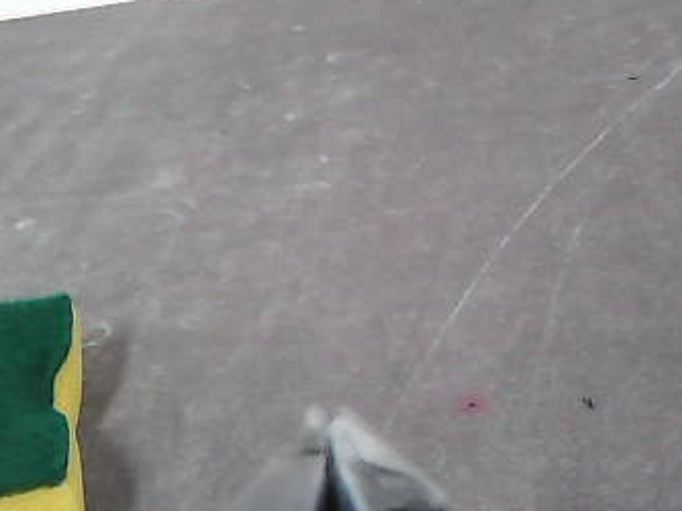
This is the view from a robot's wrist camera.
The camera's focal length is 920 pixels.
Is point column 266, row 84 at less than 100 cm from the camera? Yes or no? yes
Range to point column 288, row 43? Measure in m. 0.620 m
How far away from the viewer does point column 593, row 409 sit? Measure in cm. 29.4 cm
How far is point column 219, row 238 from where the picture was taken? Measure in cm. 42.3 cm
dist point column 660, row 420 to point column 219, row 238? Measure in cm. 21.5 cm
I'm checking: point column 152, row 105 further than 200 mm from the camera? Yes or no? yes
